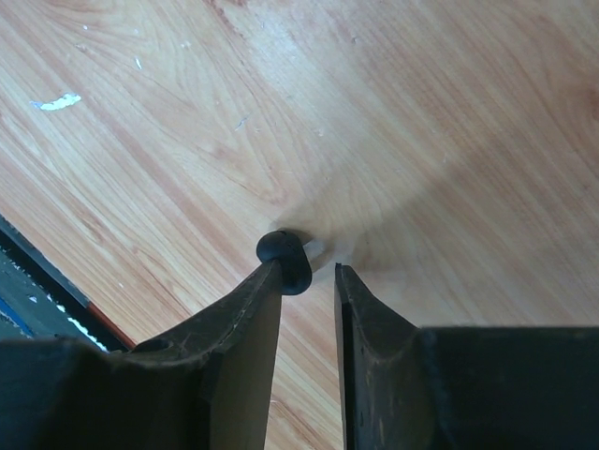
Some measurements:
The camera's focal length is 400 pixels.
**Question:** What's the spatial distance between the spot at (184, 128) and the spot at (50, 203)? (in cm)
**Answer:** I'd say 11.4 cm.

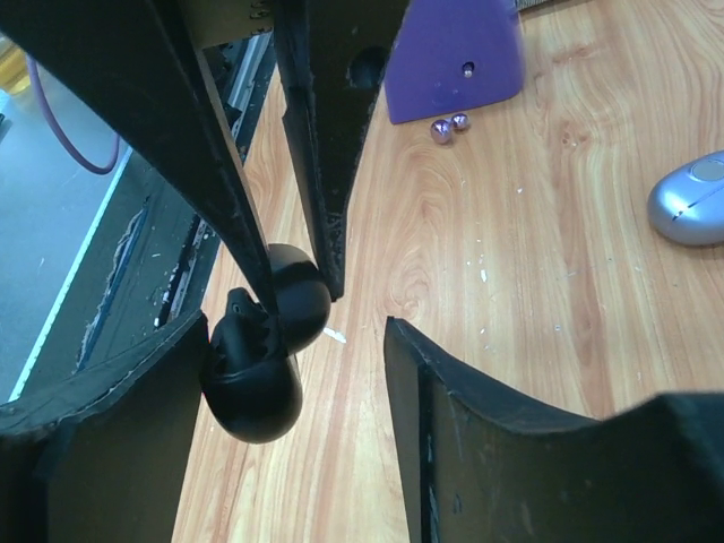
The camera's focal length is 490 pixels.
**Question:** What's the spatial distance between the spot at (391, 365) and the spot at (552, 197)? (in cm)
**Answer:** I'd say 24.5 cm.

